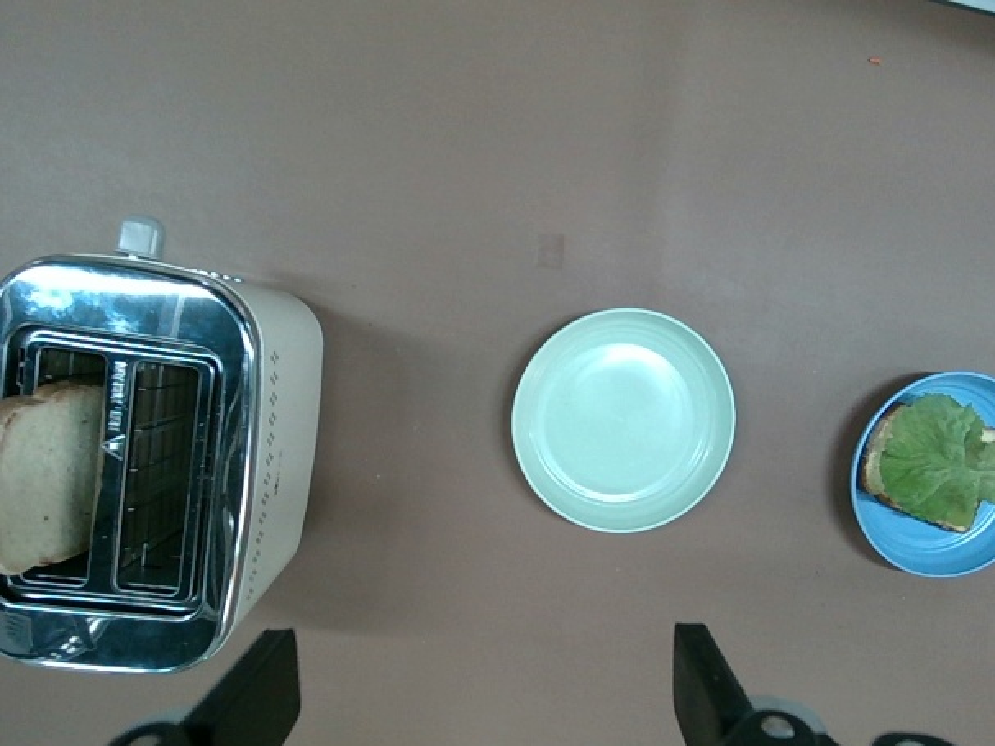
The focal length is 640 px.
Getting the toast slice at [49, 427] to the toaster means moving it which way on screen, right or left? Right
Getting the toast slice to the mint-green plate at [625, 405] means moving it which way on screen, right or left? Right
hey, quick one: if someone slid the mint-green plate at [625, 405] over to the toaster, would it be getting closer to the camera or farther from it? Closer
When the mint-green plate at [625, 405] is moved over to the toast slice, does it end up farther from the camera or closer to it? Closer
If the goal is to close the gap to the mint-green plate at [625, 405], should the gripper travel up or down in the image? Up
